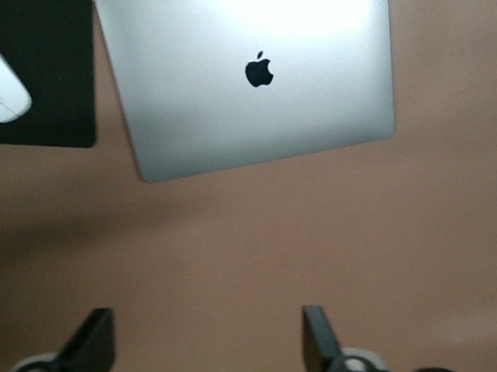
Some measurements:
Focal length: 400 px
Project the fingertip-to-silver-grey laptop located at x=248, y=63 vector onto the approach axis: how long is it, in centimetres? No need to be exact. 28
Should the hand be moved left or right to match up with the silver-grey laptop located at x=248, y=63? right
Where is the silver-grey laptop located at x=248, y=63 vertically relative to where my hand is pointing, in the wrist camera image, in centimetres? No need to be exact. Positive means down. -15
